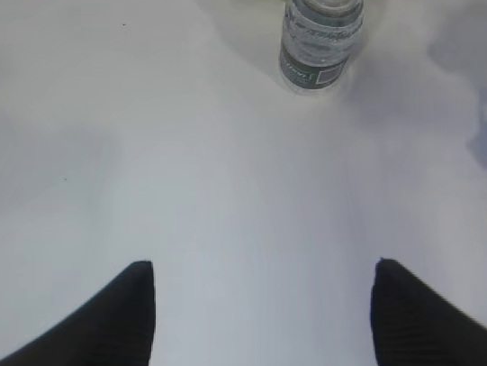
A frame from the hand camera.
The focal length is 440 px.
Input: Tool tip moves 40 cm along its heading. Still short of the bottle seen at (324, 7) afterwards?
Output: no
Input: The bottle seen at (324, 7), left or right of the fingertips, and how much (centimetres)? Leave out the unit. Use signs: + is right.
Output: 4.2
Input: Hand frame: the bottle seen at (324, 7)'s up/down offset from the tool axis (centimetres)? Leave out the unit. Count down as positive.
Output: -7.1
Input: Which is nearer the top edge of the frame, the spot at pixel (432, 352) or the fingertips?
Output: the fingertips
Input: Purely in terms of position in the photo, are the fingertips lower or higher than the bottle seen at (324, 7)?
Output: lower
